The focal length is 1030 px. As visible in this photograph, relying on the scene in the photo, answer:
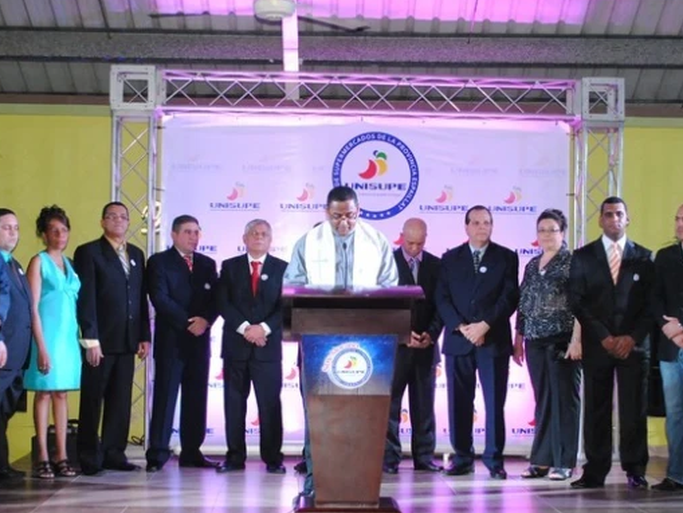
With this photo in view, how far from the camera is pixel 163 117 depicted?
689 cm

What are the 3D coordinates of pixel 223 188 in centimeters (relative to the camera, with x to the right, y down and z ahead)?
(-79, -45, 698)

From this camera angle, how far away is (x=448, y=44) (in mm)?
9081

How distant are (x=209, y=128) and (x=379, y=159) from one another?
1.15 metres

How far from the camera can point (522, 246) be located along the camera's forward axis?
6.94 metres

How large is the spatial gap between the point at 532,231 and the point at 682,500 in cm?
223

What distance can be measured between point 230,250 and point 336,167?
35.7 inches

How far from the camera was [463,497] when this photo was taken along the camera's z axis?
17.5 feet

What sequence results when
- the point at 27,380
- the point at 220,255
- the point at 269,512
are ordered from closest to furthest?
the point at 269,512 → the point at 27,380 → the point at 220,255

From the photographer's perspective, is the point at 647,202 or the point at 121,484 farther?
the point at 647,202

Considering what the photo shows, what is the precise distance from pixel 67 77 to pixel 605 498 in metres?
6.37

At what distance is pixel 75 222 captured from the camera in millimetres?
9400

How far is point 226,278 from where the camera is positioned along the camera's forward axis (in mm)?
6245

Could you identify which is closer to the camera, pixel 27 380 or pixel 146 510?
pixel 146 510

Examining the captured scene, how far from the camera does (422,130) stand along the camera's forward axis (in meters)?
7.03

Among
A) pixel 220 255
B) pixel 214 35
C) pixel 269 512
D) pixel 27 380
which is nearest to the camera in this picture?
pixel 269 512

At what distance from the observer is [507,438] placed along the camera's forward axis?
274 inches

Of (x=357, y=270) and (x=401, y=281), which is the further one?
(x=401, y=281)

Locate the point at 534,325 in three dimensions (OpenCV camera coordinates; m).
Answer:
(1.10, 0.39, 5.85)

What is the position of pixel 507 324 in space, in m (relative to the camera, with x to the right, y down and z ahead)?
(0.98, 0.40, 6.04)

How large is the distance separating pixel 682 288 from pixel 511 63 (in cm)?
398

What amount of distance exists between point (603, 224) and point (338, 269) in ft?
5.29

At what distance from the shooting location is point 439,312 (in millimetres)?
6153
